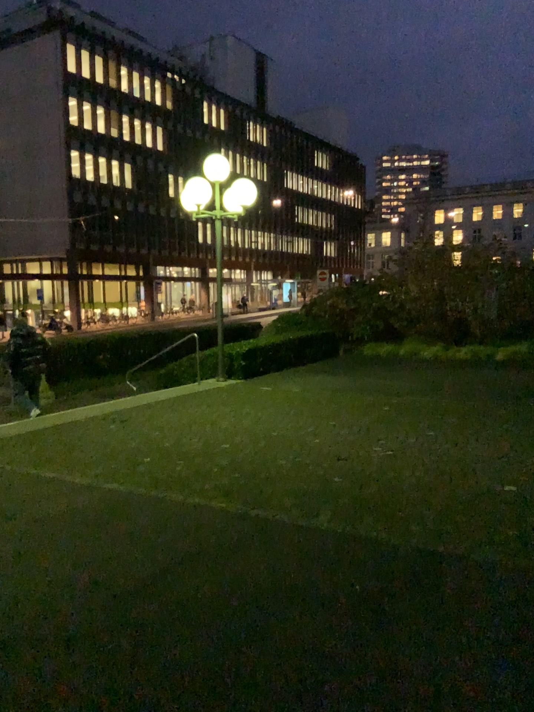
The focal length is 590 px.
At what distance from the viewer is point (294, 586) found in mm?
3271

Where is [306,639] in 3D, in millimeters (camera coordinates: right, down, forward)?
(188, 1364, 2777)

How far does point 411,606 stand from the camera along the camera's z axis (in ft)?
9.93

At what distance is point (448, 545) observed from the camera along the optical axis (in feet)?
12.3

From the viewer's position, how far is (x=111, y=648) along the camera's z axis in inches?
108

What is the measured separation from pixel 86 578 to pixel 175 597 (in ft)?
1.99

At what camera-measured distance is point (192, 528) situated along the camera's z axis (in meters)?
4.12

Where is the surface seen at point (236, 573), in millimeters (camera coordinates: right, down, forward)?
(-171, 1309, 3455)

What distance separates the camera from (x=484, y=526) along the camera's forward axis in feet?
13.2

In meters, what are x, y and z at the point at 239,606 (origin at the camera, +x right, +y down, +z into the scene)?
(-0.14, 1.34, 3.08)

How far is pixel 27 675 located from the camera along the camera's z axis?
8.39 ft

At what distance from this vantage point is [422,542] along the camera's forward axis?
3.79m

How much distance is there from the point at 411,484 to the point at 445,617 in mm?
1983

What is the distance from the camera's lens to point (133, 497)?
15.6 ft
